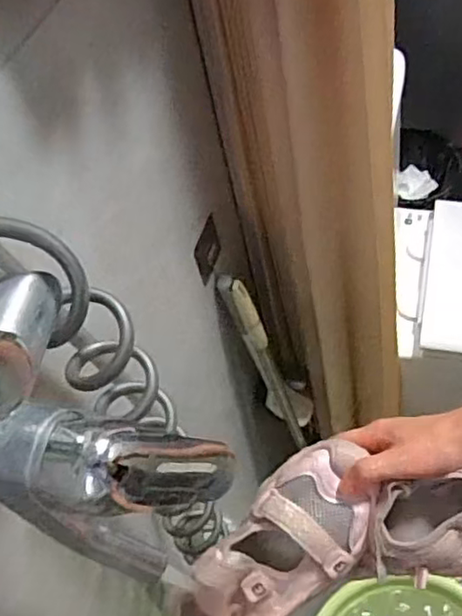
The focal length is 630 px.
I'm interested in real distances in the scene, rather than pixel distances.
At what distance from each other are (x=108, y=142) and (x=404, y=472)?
13.58 inches

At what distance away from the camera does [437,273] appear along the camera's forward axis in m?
1.12

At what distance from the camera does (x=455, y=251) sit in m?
1.14

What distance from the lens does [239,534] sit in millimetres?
501

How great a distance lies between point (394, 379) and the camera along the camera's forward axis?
1.08m

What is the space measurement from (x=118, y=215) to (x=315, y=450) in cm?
25.2

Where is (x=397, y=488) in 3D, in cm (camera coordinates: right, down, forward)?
(13.4, 14.4, 48.9)

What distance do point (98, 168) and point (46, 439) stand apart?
273 mm

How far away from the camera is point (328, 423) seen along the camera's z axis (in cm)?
107.2

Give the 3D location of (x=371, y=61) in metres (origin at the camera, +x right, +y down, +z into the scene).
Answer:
(0.303, -0.519, 1.311)

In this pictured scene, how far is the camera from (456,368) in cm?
102.9

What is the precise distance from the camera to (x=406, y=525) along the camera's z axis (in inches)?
20.32

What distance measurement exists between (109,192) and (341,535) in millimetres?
327

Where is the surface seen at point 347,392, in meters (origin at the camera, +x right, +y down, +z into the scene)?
(0.205, 0.146, 1.070)

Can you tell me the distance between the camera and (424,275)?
1121mm

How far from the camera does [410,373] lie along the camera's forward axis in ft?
3.47
